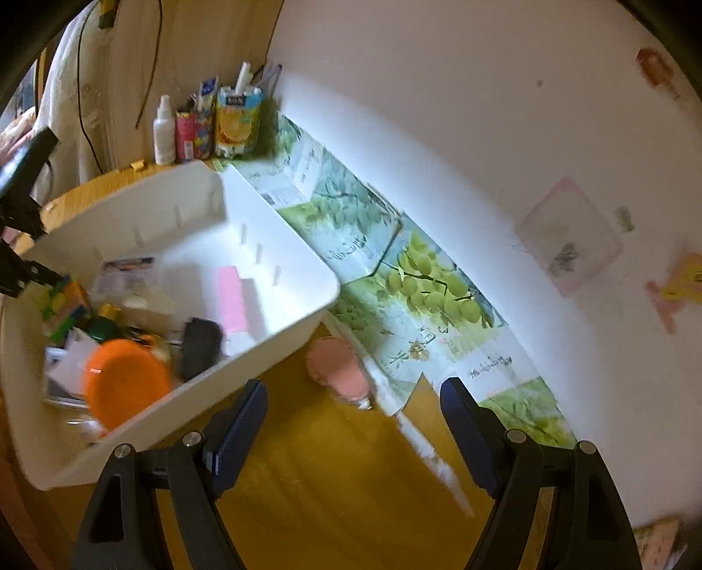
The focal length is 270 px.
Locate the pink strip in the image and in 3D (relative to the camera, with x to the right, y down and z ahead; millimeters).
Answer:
[231,302], at (-118, -6, 239)

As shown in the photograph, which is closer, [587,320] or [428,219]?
[587,320]

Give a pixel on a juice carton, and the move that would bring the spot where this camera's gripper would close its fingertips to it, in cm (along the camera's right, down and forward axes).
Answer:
(237, 122), offset (-19.7, -34.6, 21.1)

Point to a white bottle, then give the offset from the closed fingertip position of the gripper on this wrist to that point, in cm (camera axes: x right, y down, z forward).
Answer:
(163, 131), offset (-32.8, -33.9, 16.9)

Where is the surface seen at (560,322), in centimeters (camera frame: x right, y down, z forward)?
(17.5, 1.1, 18.3)

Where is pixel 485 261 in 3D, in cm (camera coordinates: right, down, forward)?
(11.8, -4.3, 22.4)

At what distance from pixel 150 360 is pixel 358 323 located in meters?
0.214

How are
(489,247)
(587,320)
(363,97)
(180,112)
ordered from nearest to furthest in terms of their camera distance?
(587,320), (489,247), (363,97), (180,112)

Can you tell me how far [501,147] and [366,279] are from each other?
0.226 metres

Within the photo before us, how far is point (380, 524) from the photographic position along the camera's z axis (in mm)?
190

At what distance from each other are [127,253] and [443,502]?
46.2cm

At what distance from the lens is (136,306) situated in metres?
0.180

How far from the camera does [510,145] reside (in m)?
0.162

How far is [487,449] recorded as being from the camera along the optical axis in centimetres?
6.6

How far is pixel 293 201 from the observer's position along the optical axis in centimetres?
38.5

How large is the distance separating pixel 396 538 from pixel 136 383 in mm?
256

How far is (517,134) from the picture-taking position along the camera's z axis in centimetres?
15.3

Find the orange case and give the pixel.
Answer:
[125, 381]

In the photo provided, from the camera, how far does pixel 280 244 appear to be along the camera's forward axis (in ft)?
0.811

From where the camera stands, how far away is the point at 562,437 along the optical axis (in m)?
0.200

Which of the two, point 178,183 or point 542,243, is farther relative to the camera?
point 178,183
